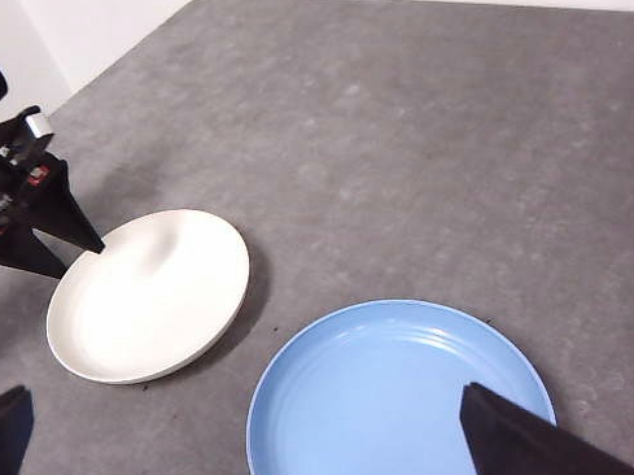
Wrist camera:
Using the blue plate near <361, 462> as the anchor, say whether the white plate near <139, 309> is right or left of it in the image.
left

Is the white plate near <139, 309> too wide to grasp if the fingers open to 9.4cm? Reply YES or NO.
YES

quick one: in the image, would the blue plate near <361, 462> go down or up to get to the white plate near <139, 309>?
up

